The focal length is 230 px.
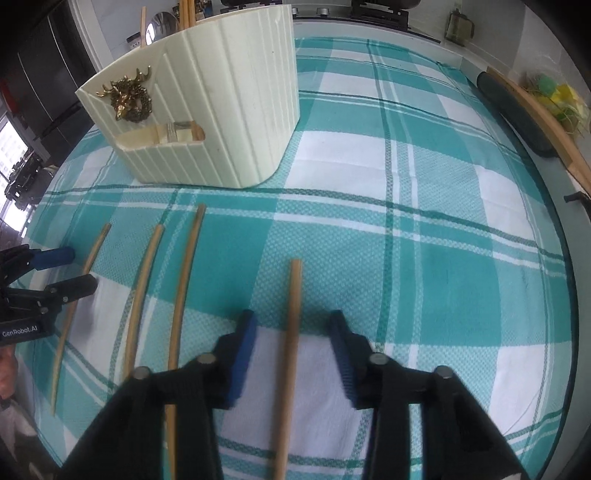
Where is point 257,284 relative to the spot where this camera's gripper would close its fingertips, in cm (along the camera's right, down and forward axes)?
(-2.2, -1.9, 0.6)

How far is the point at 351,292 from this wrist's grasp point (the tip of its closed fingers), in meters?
0.04

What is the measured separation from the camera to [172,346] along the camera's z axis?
11.9 cm

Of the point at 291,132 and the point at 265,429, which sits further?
the point at 291,132

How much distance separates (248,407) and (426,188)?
201mm

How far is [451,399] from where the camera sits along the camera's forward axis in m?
0.05

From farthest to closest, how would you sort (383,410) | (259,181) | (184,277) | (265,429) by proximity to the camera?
(259,181), (184,277), (265,429), (383,410)

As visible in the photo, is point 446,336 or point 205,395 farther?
point 446,336

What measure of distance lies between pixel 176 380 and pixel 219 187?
0.15 meters

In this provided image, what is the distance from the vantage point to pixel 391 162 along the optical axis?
169 mm

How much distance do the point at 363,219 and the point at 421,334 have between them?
0.09 metres

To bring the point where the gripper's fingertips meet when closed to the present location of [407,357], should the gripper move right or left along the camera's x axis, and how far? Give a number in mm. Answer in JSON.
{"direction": "right", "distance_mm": 66}

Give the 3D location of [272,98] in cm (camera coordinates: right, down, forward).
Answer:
(-1.2, -10.4, 12.5)

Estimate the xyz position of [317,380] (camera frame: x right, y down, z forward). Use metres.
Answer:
(0.014, 0.068, 0.111)

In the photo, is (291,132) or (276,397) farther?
(291,132)

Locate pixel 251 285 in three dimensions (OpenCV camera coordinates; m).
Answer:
(-0.024, 0.018, 0.136)

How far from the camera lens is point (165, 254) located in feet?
0.49

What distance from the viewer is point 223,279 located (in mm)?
139

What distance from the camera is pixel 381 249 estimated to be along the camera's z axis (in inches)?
5.45

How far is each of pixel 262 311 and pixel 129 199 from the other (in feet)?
0.58

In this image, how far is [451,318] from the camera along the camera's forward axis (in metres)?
0.12

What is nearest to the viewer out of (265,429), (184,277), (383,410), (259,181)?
(383,410)

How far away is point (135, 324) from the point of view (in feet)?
0.41

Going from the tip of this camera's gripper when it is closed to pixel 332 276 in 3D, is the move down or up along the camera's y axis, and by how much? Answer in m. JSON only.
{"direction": "up", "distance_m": 0.024}

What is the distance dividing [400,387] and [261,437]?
0.09 m

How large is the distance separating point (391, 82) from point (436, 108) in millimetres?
81

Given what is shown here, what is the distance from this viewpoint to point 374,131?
0.615ft
